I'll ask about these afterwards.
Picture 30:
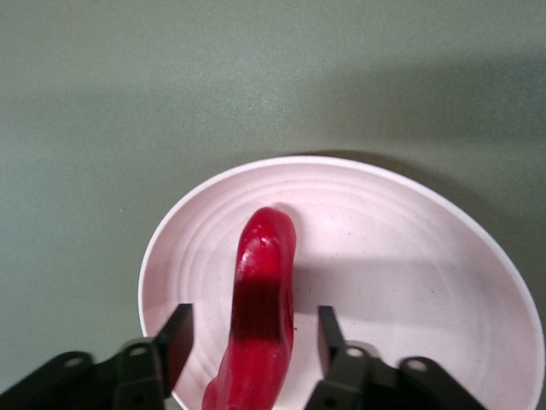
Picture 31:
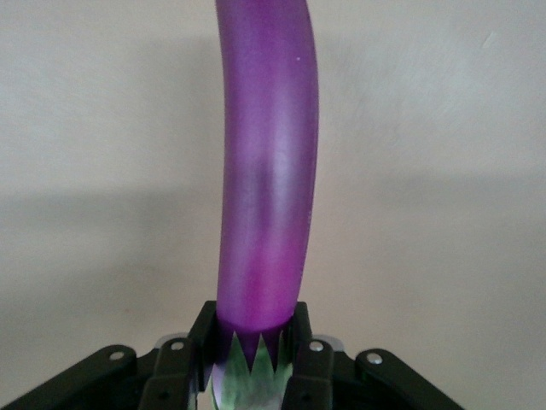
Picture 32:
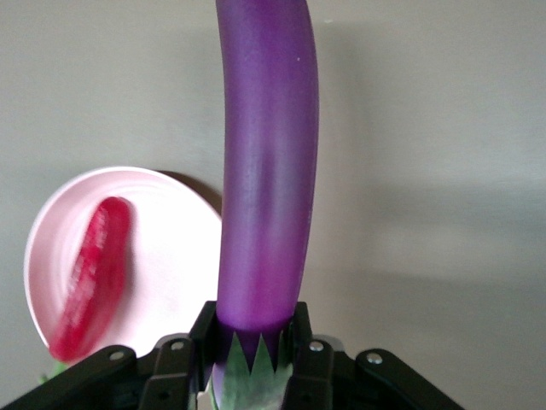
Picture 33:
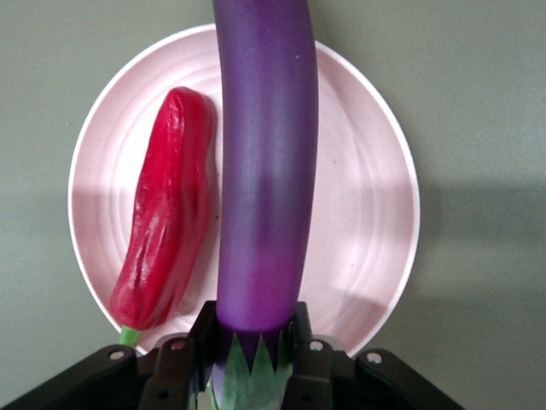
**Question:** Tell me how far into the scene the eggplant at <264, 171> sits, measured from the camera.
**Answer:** 117 mm

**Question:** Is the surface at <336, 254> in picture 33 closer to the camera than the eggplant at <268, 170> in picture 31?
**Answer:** no

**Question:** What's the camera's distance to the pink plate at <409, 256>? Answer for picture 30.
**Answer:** 159 mm

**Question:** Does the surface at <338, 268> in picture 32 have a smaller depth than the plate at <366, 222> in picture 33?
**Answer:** no

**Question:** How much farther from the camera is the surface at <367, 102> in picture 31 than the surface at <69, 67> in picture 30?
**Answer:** 90 mm

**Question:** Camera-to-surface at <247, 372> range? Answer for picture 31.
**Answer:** 132 mm

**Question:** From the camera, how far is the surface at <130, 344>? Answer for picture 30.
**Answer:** 116 mm

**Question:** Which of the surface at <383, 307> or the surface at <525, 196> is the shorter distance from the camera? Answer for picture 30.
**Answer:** the surface at <525, 196>

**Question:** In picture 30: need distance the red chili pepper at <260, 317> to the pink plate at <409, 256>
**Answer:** 76 mm

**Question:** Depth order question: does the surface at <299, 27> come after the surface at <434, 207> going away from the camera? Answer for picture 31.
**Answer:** no

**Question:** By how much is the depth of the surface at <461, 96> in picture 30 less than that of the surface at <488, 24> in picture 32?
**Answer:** 85 mm

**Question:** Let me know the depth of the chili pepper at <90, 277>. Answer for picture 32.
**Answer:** 251 mm

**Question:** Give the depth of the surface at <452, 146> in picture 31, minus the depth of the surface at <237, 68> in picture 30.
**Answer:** 127 mm

